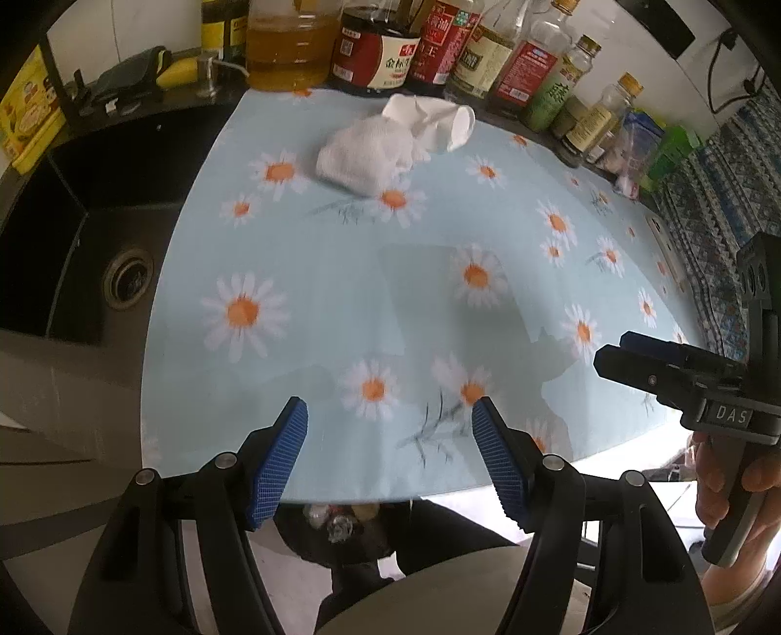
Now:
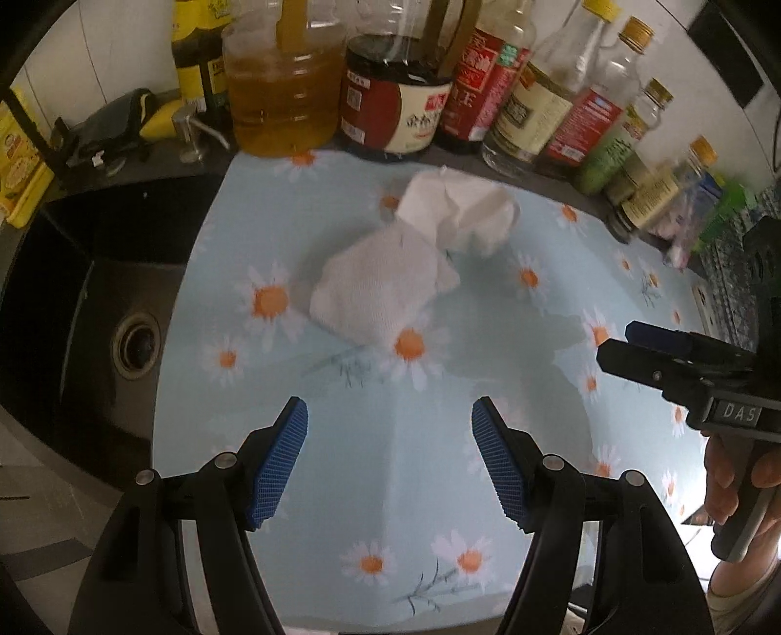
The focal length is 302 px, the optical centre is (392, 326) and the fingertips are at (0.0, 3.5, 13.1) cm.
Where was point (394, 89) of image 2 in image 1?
[378, 39]
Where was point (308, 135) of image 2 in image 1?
[308, 75]
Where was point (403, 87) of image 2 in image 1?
[384, 38]
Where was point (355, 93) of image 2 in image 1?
[348, 43]
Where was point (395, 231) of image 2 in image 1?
[381, 117]
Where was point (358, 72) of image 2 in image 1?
[351, 28]
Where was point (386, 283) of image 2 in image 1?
[377, 139]
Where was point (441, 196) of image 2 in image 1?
[412, 107]
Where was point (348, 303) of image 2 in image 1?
[348, 154]
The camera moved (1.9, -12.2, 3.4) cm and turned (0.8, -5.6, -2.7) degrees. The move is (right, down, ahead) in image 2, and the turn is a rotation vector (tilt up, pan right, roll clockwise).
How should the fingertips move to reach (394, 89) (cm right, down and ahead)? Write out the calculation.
Same point in image 1: (378, 39)
Lens distortion: too large to triangulate
Depth by eye ≈ 18.6 cm
Right of the camera ≈ 0.2 cm
Down from the camera ≈ -18.9 cm
From the fingertips = (right, down, depth) − fingertips = (0.2, -18.9, 18.6) − (0.0, 3.5, 13.1) = (0.2, -22.4, 5.5) cm
Would closing now pinch that exact spot? no
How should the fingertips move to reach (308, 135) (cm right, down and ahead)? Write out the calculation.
Same point in image 1: (308, 75)
Lens distortion: too large to triangulate
Depth by eye ≈ 24.6 cm
Right of the camera ≈ -8.3 cm
Down from the camera ≈ -18.8 cm
From the fingertips = (right, down, depth) − fingertips = (-8.3, -18.8, 24.6) − (0.0, 3.5, 13.1) = (-8.3, -22.3, 11.5) cm
Would closing now pinch that exact spot? no
